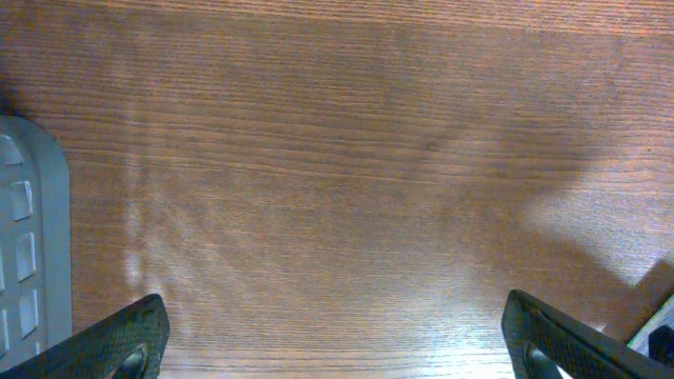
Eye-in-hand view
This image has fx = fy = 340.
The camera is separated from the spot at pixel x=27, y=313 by 20.7 cm.
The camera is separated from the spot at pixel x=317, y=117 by 23.6 cm.
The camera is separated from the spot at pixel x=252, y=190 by 24.5 cm.
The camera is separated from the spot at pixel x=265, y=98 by 23.4 cm.
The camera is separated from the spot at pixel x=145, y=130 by 23.8 cm.
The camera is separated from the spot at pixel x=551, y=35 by 22.5 cm.
